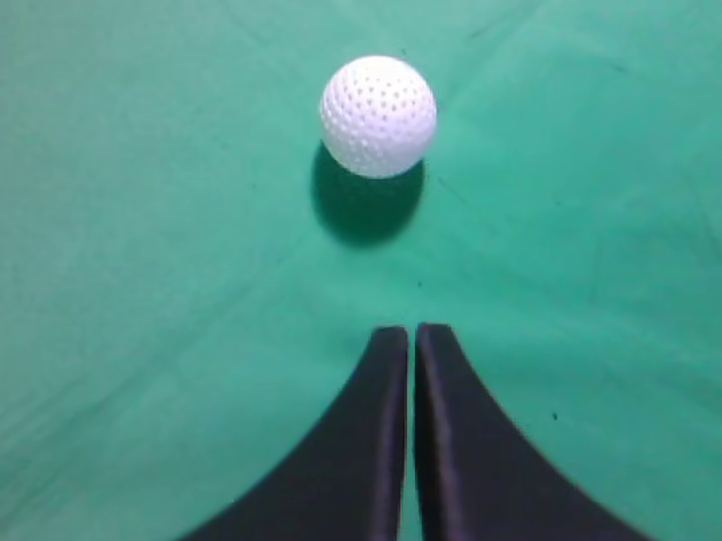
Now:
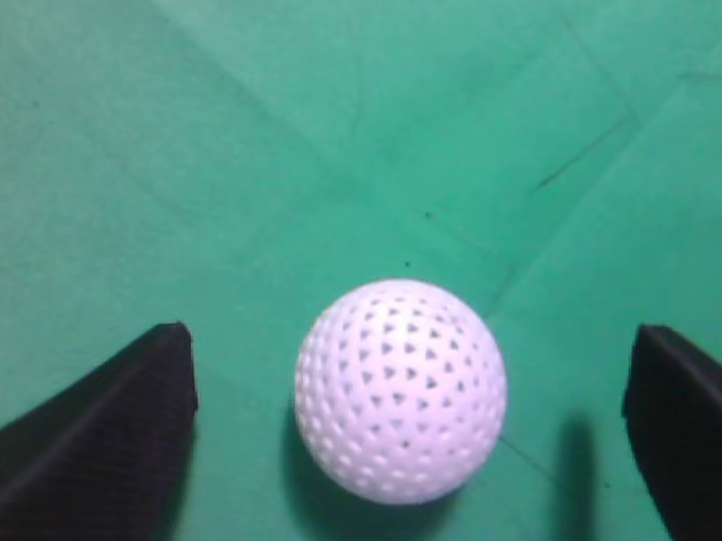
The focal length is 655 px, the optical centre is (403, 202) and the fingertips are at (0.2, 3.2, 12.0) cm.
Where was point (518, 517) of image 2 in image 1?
[449, 225]
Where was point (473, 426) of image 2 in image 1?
[412, 125]
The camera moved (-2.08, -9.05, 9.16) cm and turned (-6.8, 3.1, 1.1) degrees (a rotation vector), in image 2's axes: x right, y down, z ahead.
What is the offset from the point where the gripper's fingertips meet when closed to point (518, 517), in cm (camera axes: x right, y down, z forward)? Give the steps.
Same point in image 1: (449, 225)
Lens distortion: small
With the camera's turn undone = (449, 225) rotated by (6.8, -3.1, -1.1) degrees = (413, 147)
Disparity in y = 147 − 517 = -370 px
Pixels from centre = 147 − 202 = -55 px
Depth = (focal length × move down − pixels from centre × move ahead) ÷ disparity = (655 × (-9.05) − (-55) × 9.16) ÷ (-370) = (-5927.75 − (-503.8)) ÷ (-370) = -5423.95 ÷ (-370) = 14.7 cm
Right of the camera = (x − centre x) × depth ÷ focal length = (518 − 403) × 14.7 ÷ 655 = 2.6 cm
Down from the camera = (y − centre y) × depth ÷ focal length = (517 − 202) × 14.7 ÷ 655 = 7.1 cm
Offset = (right, down, depth) − fingertips = (2.6, 7.1, 14.7) − (0.2, 3.2, 12.0) = (2.4, 3.9, 2.7) cm
Between the fingers? no
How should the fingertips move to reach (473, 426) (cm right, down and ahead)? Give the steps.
Same point in image 1: (412, 125)
Lens distortion: small
With the camera's turn undone = (412, 125) rotated by (6.8, -3.1, -1.1) degrees = (374, 45)
Disparity in y = 45 − 426 = -381 px
Pixels from centre = 45 − 202 = -157 px
Depth = (focal length × move down − pixels from centre × move ahead) ÷ disparity = (655 × (-9.05) − (-157) × 9.16) ÷ (-381) = (-5927.75 − (-1438.12)) ÷ (-381) = -4489.63 ÷ (-381) = 11.8 cm
Right of the camera = (x − centre x) × depth ÷ focal length = (473 − 403) × 11.8 ÷ 655 = 1.3 cm
Down from the camera = (y − centre y) × depth ÷ focal length = (426 − 202) × 11.8 ÷ 655 = 4.0 cm
Offset = (right, down, depth) − fingertips = (1.3, 4.0, 11.8) − (0.2, 3.2, 12.0) = (1.1, 0.8, -0.2) cm
Between the fingers? yes
